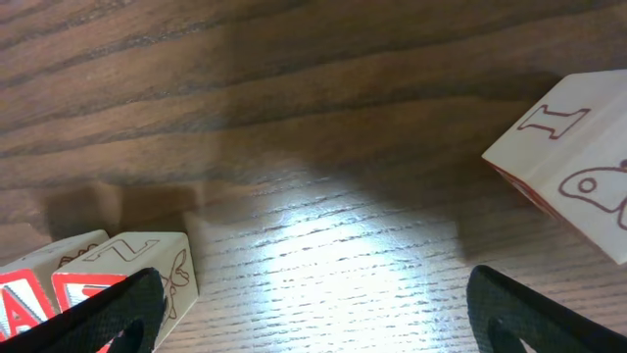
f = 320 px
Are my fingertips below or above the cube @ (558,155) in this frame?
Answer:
below
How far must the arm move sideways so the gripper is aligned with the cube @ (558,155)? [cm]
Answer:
right 5.2
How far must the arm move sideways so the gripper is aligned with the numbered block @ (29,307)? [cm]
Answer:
left 9.1
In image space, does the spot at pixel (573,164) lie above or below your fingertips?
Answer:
above
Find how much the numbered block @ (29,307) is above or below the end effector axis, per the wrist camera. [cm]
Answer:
down 1.1
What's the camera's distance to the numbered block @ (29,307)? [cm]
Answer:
10.3
